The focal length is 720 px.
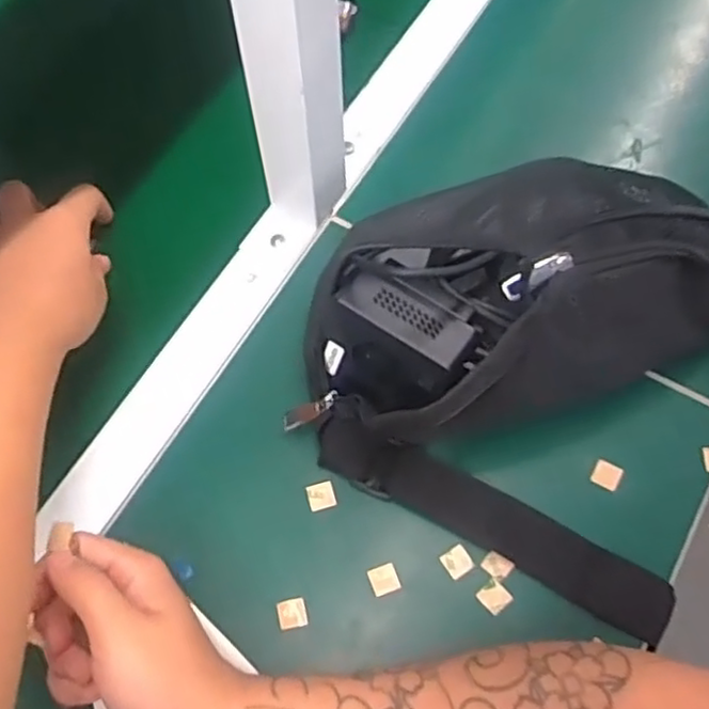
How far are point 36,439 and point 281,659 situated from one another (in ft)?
0.573

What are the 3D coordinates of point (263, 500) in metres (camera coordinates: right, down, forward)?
(-0.055, 0.088, 0.429)

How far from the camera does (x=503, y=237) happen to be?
1.458 feet

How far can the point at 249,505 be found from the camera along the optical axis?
0.427 metres

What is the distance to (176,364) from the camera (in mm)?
466

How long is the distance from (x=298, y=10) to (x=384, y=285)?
13.9 cm

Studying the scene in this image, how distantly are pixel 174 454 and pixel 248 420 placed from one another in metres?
0.049

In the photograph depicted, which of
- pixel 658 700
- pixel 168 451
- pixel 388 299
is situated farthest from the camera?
pixel 168 451

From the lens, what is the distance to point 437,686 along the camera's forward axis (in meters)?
0.328

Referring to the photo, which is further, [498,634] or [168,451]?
[168,451]

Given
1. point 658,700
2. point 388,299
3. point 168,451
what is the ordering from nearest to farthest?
1. point 658,700
2. point 388,299
3. point 168,451

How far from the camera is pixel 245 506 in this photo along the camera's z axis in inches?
16.81

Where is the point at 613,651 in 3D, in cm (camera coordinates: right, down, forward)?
(12.1, 14.0, 33.0)

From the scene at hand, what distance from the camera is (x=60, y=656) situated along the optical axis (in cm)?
34.6

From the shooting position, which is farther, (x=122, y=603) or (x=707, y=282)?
(x=707, y=282)

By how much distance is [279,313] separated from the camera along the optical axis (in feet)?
1.585

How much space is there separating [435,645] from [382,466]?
0.106 metres

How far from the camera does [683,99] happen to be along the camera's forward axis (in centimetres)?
116.9

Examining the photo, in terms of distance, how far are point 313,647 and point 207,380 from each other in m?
0.176

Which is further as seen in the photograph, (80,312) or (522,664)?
(80,312)

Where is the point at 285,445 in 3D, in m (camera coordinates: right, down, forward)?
(-0.043, 0.057, 0.443)

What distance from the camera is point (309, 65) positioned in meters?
0.388

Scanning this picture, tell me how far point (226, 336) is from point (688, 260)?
28.2 centimetres
